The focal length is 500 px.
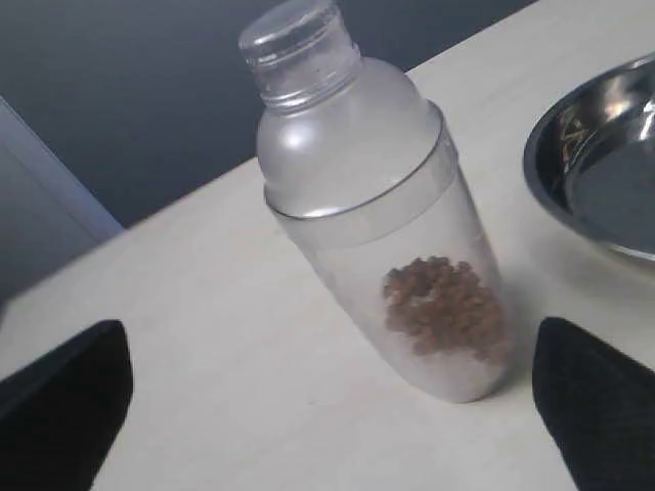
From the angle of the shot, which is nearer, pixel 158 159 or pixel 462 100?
pixel 462 100

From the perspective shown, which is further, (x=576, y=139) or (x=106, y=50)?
(x=106, y=50)

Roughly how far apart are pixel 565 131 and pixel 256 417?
30.8 cm

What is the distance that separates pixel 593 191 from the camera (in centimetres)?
35.8

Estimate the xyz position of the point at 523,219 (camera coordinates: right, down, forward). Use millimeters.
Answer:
(144, -2, 368)

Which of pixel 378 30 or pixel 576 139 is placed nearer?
pixel 576 139

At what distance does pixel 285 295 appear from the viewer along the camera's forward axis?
1.375ft

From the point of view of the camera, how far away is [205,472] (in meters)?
0.322

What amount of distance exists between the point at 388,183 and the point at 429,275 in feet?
0.177

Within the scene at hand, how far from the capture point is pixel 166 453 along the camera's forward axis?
34.7cm

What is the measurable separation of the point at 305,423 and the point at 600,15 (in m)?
0.534

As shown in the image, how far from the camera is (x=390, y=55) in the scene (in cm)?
96.4

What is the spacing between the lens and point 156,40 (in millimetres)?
857

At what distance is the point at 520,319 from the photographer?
0.306m

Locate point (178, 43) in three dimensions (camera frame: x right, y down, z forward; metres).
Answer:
(-0.251, -0.307, 0.867)

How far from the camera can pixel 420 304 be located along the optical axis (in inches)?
9.21

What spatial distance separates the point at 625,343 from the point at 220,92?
0.805 m

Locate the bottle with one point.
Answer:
(378,204)
